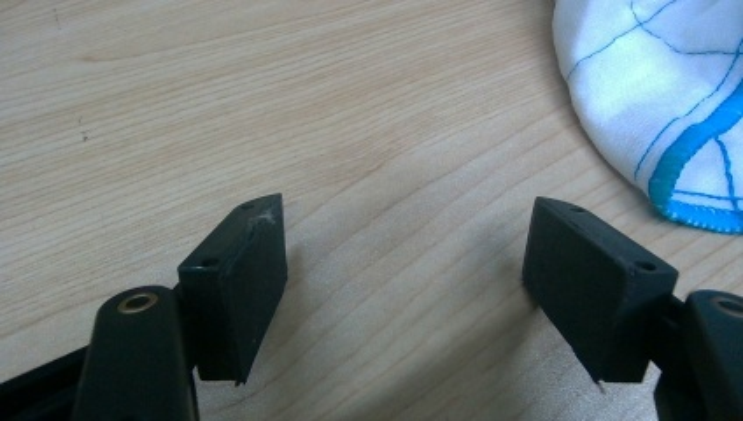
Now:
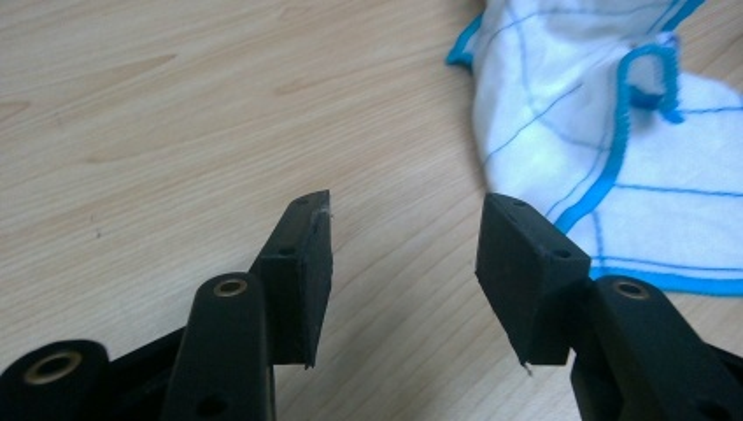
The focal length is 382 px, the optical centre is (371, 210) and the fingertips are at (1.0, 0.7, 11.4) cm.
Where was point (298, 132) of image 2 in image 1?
[332, 38]
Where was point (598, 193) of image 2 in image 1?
[735, 110]
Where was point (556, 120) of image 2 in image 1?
[666, 27]
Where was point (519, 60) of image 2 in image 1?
out of view
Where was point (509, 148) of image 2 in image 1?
[603, 56]
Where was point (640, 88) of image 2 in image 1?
out of view
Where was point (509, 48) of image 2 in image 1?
out of view
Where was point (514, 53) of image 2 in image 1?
out of view
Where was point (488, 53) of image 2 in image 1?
out of view
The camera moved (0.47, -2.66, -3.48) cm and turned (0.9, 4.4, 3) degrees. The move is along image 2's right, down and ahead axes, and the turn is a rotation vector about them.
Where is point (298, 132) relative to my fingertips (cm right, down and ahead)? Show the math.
Same point in image 1: (332, 38)
Lens distortion: small
With the camera's turn undone = (332, 38) rotated by (-0.9, -4.4, -3) degrees = (294, 46)
Shift in y = 46 - 132 = -86 px
Pixels from centre = 46 - 210 = -164 px
Depth = (focal length * move down - pixels from centre * move ahead) / shift = (382 * (-2.66) - (-164) * (-3.48)) / (-86) = (-1016.12 - 570.72) / (-86) = -1586.84 / (-86) = 18.5 cm
Right of the camera = (x - centre x) * depth / focal length = (298 - 371) * 18.5 / 382 = -3.5 cm
Down from the camera = (y - centre y) * depth / focal length = (132 - 210) * 18.5 / 382 = -3.8 cm
From the fingertips = (right, down, depth) - fingertips = (-3.5, -3.8, 18.5) - (1.0, 0.7, 11.4) = (-4.5, -4.5, 7.1) cm
Would the fingertips close on that exact spot? no
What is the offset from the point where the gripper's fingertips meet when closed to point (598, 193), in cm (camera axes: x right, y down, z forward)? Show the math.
Same point in image 1: (735, 110)
Lens distortion: small
With the camera's turn undone = (735, 110) rotated by (-0.9, -4.4, -3) degrees = (676, 106)
Shift in y = 106 - 193 = -87 px
Pixels from centre = 106 - 210 = -104 px
Depth = (focal length * move down - pixels from centre * move ahead) / shift = (382 * (-2.66) - (-104) * (-3.48)) / (-87) = (-1016.12 - 361.92) / (-87) = -1378.04 / (-87) = 15.8 cm
Right of the camera = (x - centre x) * depth / focal length = (598 - 371) * 15.8 / 382 = 9.4 cm
Down from the camera = (y - centre y) * depth / focal length = (193 - 210) * 15.8 / 382 = -0.7 cm
From the fingertips = (right, down, depth) - fingertips = (9.4, -0.7, 15.8) - (1.0, 0.7, 11.4) = (8.4, -1.4, 4.4) cm
Would the fingertips close on that exact spot? no
